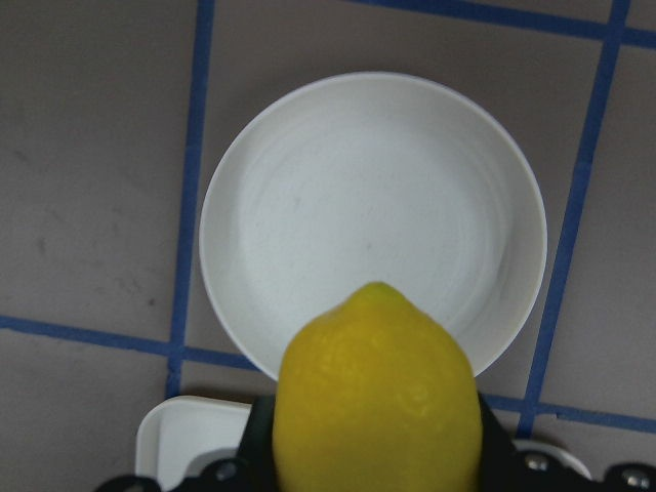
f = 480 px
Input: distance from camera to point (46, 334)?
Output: About 32.0 cm from the camera.
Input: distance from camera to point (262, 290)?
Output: About 30.1 cm from the camera.
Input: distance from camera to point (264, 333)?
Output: About 29.9 cm from the camera.
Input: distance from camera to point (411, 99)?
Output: About 26.8 cm from the camera.
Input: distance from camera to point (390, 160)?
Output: About 28.6 cm from the camera.
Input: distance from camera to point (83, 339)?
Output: About 32.0 cm from the camera.
